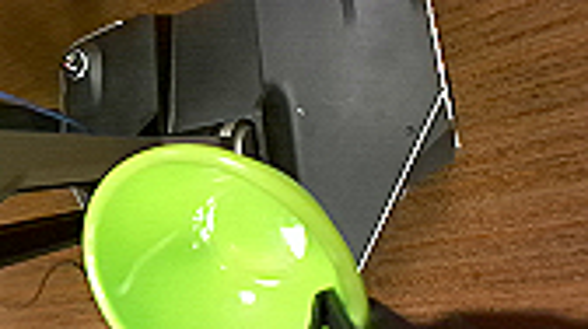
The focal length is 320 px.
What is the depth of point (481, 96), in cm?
50.6
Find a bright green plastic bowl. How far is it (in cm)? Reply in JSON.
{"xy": [215, 246], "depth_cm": 16.6}
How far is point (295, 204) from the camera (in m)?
0.119
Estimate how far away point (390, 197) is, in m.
0.385
